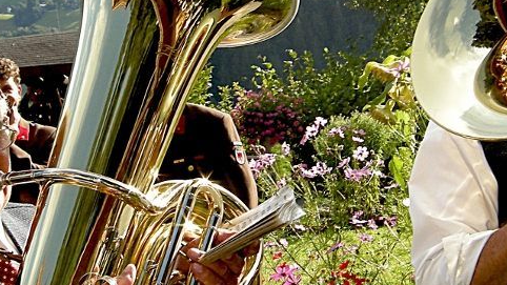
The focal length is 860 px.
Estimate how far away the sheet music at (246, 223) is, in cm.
163.6
